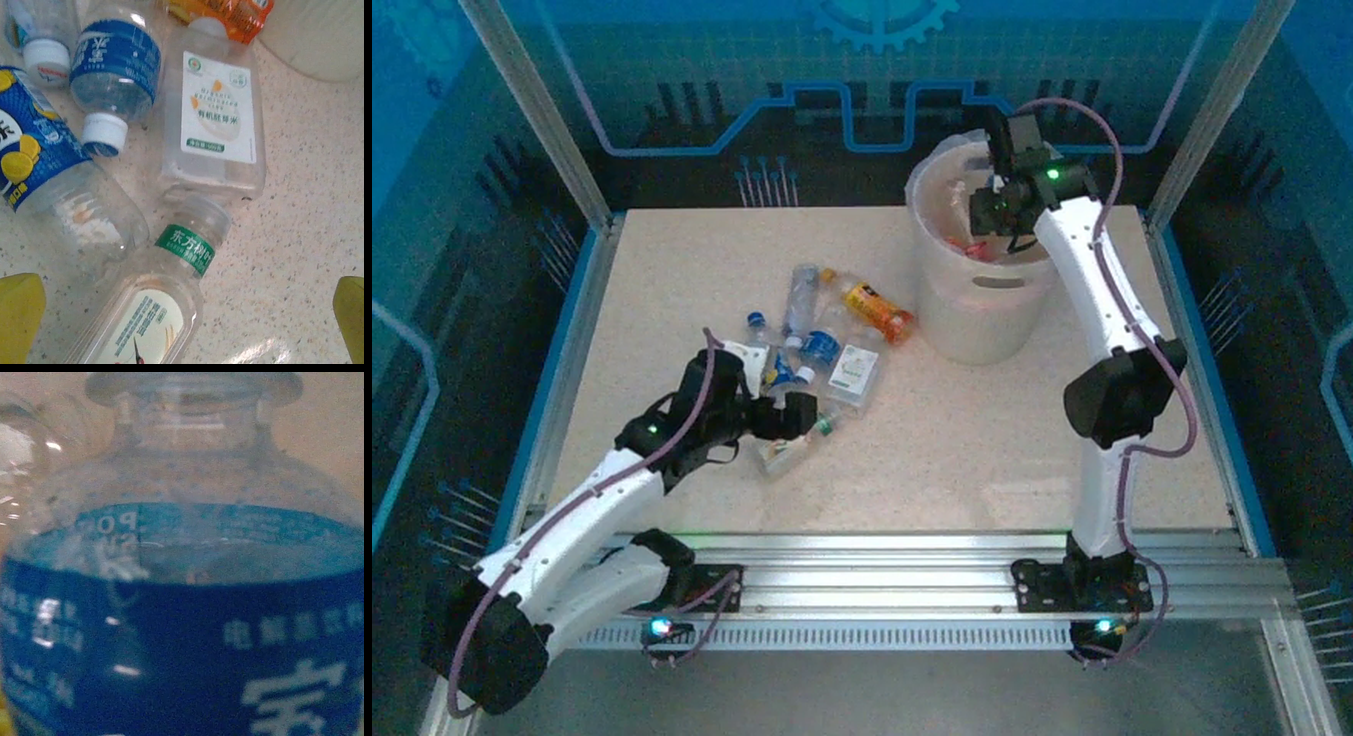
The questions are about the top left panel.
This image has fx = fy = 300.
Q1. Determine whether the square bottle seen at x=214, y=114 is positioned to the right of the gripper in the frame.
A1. Yes

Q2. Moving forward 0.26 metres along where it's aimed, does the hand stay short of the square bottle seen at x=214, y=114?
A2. No

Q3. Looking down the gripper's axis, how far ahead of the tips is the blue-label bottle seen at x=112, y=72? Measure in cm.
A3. 13.7 centimetres

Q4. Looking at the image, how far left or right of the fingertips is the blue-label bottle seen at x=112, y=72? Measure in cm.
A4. 5.1 centimetres left

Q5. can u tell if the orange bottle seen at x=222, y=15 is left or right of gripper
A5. Right

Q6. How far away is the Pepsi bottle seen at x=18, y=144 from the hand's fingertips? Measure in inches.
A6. 5.1 inches

